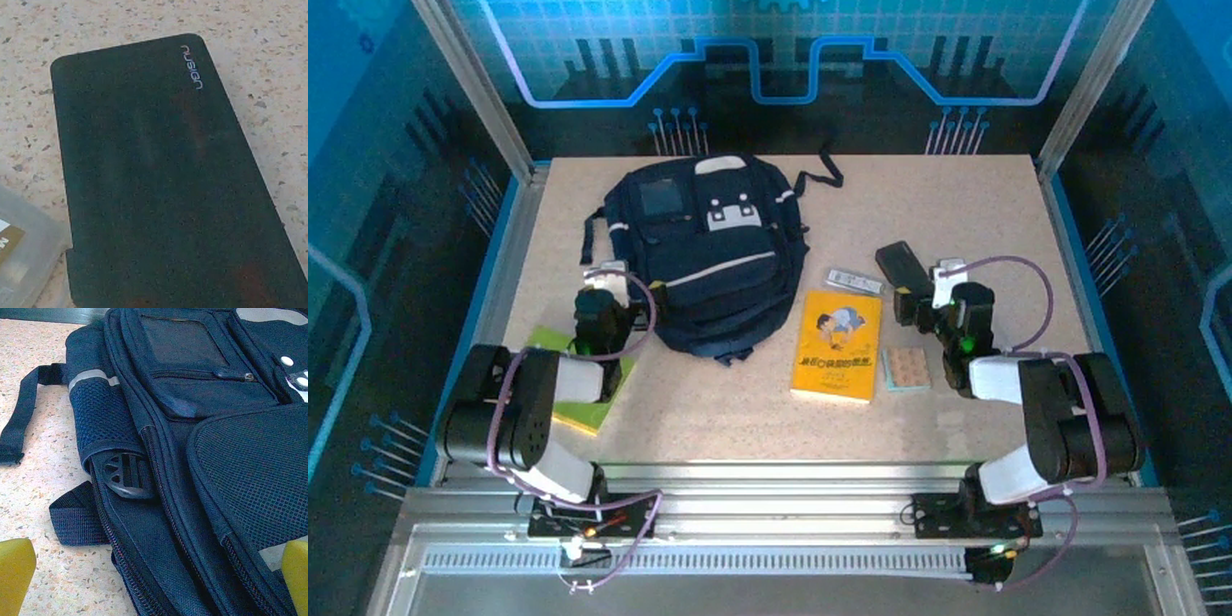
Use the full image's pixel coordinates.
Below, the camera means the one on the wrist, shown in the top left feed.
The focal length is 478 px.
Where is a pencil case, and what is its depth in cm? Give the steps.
Location: (196, 263)
Opposite edges: (71, 274), (285, 232)
Apparent size = √((285 - 71)² + (274 - 232)²) = 218 px
Physical size ≈ 7.1 cm
Distance = focal length · physical size / apparent size = 478 · 7.1 / 218 = 15.6 cm
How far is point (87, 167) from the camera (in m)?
0.173
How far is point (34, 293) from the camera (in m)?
0.164
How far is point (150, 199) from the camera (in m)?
0.168
